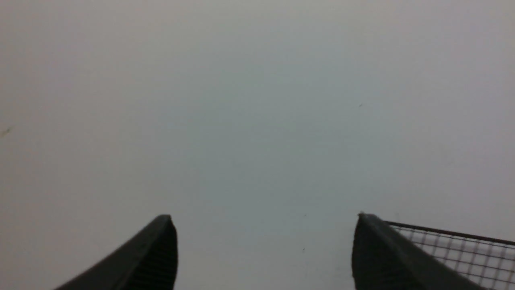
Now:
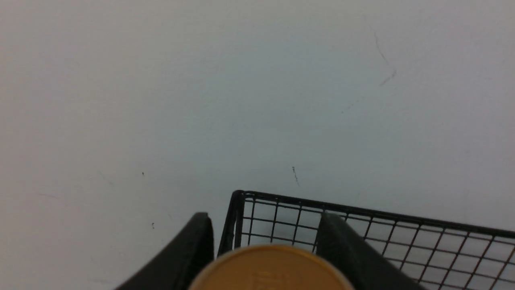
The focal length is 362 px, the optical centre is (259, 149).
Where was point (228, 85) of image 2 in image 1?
[368, 157]
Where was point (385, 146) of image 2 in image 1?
[453, 193]
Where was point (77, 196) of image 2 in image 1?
[262, 221]
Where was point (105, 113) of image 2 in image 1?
[295, 171]
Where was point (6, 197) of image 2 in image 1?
[216, 221]
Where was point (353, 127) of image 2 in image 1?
[435, 181]
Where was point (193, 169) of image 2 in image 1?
[339, 204]
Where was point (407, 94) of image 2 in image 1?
[464, 165]
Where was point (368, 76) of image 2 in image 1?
[444, 155]
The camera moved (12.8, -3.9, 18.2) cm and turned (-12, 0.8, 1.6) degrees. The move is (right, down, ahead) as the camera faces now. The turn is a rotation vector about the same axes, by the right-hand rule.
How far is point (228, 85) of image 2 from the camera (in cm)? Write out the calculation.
In image 1: (368, 157)
Lens distortion: small
With the camera's turn undone = (368, 157) rotated by (12, -0.8, -1.6) degrees = (364, 77)
Shift in x = 364 - 228 = 136 px
Pixels from centre = 364 - 259 = 105 px
Depth = (focal length * move right - pixels from centre * move ahead) / shift = (362 * 12.8 - 105 * 18.2) / 136 = (4633.6 - 1911) / 136 = 2722.6 / 136 = 20.0 cm
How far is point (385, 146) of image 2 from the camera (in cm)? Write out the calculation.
In image 1: (453, 193)
Lens distortion: small
With the camera's turn undone = (453, 193) rotated by (12, -0.8, -1.6) degrees = (446, 112)
Shift in x = 446 - 385 = 61 px
Pixels from centre = 446 - 259 = 187 px
Depth = (focal length * move right - pixels from centre * move ahead) / shift = (362 * 12.8 - 187 * 18.2) / 61 = (4633.6 - 3403.4) / 61 = 1230.2 / 61 = 20.2 cm
